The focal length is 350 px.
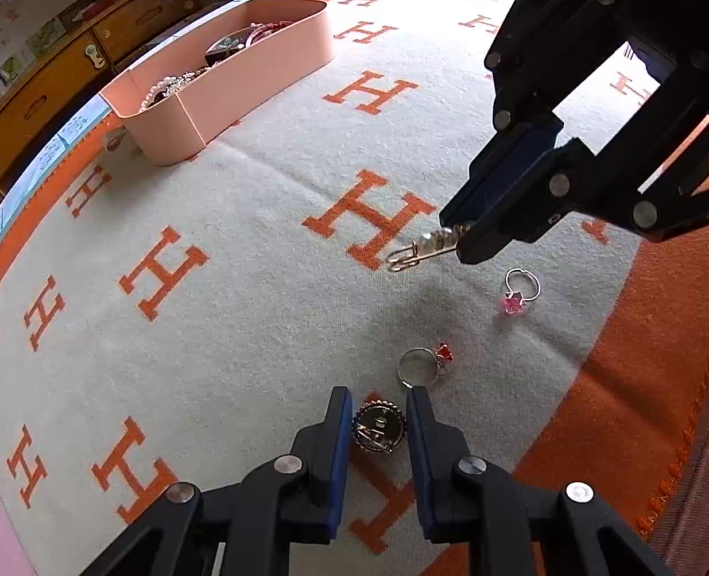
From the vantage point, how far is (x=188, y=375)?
0.146 metres

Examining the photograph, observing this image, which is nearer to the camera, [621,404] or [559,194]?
[559,194]

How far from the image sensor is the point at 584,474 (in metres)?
0.104

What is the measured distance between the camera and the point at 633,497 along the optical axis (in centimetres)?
9.3

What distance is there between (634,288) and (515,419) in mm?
92

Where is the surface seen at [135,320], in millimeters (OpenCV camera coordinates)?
(-118, 15, 162)

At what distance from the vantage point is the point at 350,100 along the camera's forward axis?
0.211 meters

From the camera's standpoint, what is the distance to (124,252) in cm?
18.5

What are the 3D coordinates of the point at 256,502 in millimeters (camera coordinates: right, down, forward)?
(-21, 44, 62)

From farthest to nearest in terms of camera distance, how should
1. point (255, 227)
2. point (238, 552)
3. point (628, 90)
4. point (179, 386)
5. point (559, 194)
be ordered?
point (628, 90)
point (255, 227)
point (179, 386)
point (559, 194)
point (238, 552)

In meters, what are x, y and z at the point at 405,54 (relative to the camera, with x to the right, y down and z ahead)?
(0.037, -0.185, 0.233)

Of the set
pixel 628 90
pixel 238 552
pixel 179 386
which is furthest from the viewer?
pixel 628 90

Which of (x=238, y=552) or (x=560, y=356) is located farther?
(x=560, y=356)

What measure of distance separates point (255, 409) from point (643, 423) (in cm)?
16.9

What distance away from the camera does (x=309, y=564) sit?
0.347 ft

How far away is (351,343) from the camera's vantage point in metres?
0.142

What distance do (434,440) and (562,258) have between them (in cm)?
11.1

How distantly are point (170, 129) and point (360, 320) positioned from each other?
172 millimetres

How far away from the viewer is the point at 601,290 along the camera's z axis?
0.135 metres

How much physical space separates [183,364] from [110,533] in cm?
10.5

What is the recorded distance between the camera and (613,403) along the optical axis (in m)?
0.113

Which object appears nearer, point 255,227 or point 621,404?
point 621,404
